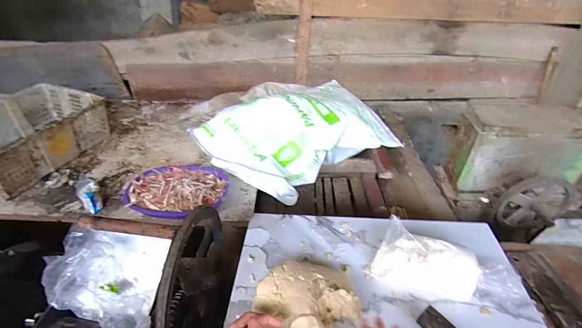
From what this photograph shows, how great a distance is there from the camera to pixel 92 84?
1.485m

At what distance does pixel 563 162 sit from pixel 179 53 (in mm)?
1498

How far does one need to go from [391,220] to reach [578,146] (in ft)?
2.420

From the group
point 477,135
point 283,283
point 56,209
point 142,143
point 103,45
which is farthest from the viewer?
point 103,45

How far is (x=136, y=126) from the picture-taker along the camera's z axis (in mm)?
1351

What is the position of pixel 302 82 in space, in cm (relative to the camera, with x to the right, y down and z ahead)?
(5.9, -40.9, 153.7)

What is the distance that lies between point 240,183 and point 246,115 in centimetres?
23.8

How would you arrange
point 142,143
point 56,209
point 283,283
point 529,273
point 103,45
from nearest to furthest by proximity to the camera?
point 283,283 → point 529,273 → point 56,209 → point 142,143 → point 103,45

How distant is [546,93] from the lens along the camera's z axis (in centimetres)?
154.8

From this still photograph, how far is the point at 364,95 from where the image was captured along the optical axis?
5.317 feet

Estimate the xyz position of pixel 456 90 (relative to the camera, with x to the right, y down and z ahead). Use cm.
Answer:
(86.9, -38.8, 162.0)

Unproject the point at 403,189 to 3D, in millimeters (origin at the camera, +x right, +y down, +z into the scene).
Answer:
(422, 95, 1153)

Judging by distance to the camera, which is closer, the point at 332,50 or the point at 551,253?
the point at 551,253

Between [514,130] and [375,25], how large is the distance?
0.837m

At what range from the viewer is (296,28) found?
1.426m

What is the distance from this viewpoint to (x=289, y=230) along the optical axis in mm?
632

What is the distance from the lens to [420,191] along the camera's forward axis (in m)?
1.041

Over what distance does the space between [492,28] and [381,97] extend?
1.893 feet

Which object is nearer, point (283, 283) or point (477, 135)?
point (283, 283)

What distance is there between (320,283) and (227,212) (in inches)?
21.04

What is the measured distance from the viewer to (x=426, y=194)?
40.52 inches

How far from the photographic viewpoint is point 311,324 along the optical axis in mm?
419

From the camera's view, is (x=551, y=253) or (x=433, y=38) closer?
(x=551, y=253)
